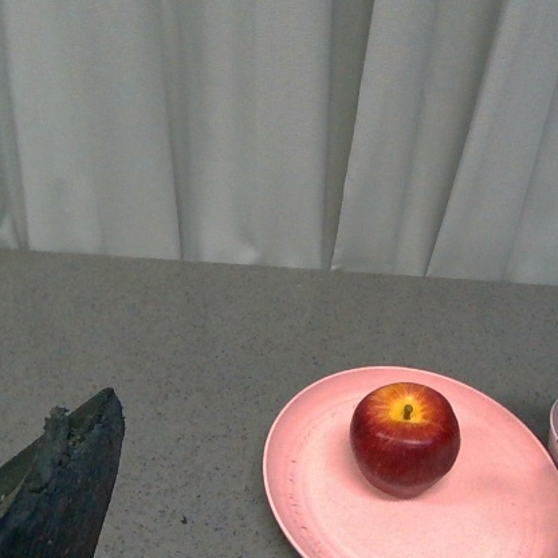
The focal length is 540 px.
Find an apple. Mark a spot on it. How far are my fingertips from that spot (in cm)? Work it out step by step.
Where the fingertips would meet: pixel (344, 405), depth ≈ 10.2 cm
Apple: pixel (405, 439), depth ≈ 37.0 cm
Forward = object depth - fingertip depth = 37.0 - 10.2 = 26.8 cm
Right of the fingertips ≈ 7.0 cm
Down from the fingertips ≈ 7.2 cm
Distance = √(forward² + right² + down²) = √(26.8² + 7.0² + 7.2²) = 28.6 cm
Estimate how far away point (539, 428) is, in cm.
48.8
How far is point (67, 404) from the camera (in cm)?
48.0
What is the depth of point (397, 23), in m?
0.540
